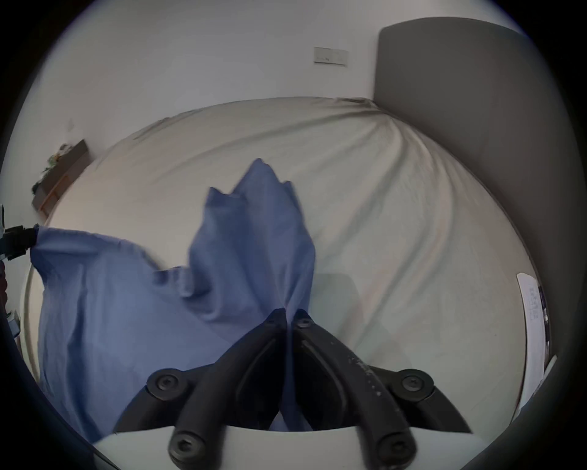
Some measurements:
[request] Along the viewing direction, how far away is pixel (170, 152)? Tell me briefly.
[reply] The distance between the lens and pixel (170, 152) is 30.2 cm.
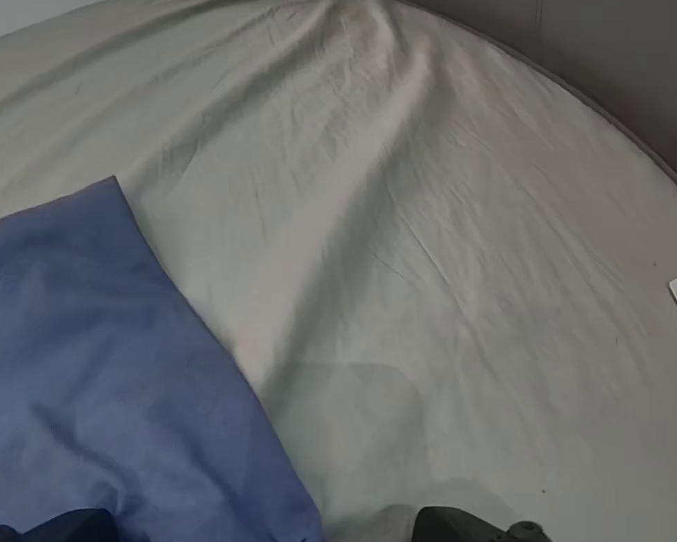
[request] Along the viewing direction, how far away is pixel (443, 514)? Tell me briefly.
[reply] The distance between the lens and pixel (443, 514) is 8.5 cm.
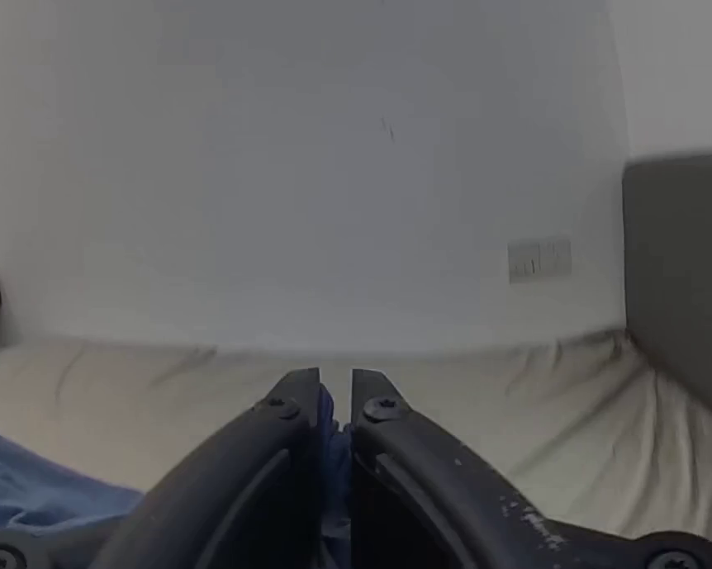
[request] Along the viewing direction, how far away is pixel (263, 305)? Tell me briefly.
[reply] The distance between the lens and pixel (263, 305) is 136.7 cm.
